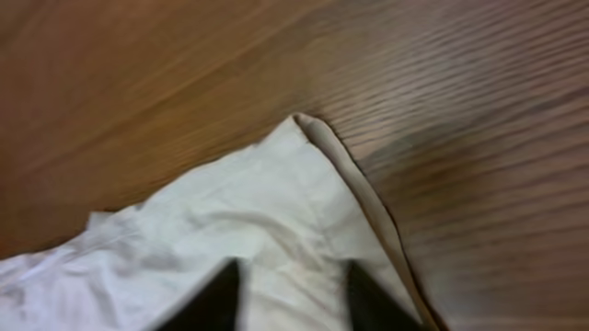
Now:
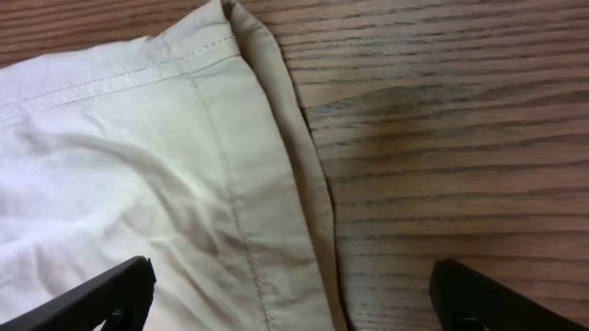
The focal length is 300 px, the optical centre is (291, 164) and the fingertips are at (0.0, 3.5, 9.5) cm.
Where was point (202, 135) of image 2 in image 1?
[295, 195]
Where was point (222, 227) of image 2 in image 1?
[321, 251]
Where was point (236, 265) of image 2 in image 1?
[335, 275]
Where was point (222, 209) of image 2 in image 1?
[318, 239]
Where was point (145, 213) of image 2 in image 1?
[270, 254]
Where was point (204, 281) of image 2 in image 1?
[317, 292]
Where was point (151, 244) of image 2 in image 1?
[277, 273]
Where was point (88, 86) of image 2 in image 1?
[221, 182]
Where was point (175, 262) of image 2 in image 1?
[294, 283]
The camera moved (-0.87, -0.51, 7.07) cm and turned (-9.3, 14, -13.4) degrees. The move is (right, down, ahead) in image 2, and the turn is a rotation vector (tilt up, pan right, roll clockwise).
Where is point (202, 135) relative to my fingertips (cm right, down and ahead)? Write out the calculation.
Same point in image 1: (295, 195)
Lens distortion: small
Corrected for the turn = (295, 195) rotated by (9.3, -14, 13.4) degrees = (219, 138)
Shift in x = 219 - 202 = 17 px
Pixels from centre = 219 - 291 = -72 px
Depth = (focal length * move right - pixels from centre * move ahead) / shift = (300 * (-0.87) - (-72) * 7.07) / 17 = (-261 - (-509.04)) / 17 = 248.04 / 17 = 14.6 cm
Right of the camera = (x - centre x) * depth / focal length = (202 - 291) * 14.6 / 300 = -4.3 cm
Down from the camera = (y - centre y) * depth / focal length = (135 - 164) * 14.6 / 300 = -1.4 cm
Offset = (right, down, depth) - fingertips = (-4.3, -1.4, 14.6) - (0.0, 3.5, 9.5) = (-4.3, -4.9, 5.1) cm
Between the fingers? no
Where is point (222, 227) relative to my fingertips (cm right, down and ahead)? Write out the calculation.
Same point in image 1: (321, 251)
Lens distortion: small
Corrected for the turn = (321, 251) rotated by (9.3, -14, 13.4) degrees = (233, 197)
Shift in y = 197 - 227 = -30 px
Pixels from centre = 197 - 164 = 33 px
Depth = (focal length * move down - pixels from centre * move ahead) / shift = (300 * (-0.51) - 33 * 7.07) / (-30) = (-153 - 233.31) / (-30) = -386.31 / (-30) = 12.9 cm
Right of the camera = (x - centre x) * depth / focal length = (222 - 291) * 12.9 / 300 = -3.0 cm
Down from the camera = (y - centre y) * depth / focal length = (227 - 164) * 12.9 / 300 = 2.7 cm
Offset = (right, down, depth) - fingertips = (-3.0, 2.7, 12.9) - (0.0, 3.5, 9.5) = (-3.0, -0.8, 3.4) cm
Between the fingers? no
